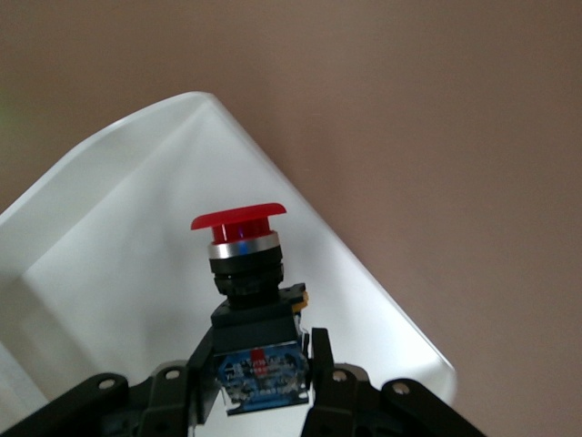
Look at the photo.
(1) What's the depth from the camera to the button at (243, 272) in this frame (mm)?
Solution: 133 mm
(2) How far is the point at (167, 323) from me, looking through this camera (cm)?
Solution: 25.6 cm
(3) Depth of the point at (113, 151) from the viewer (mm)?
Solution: 235 mm
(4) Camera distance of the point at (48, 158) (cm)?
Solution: 27.7 cm
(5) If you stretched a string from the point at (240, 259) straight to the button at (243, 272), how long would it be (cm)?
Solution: 0.5 cm
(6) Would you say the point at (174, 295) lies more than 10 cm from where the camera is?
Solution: yes
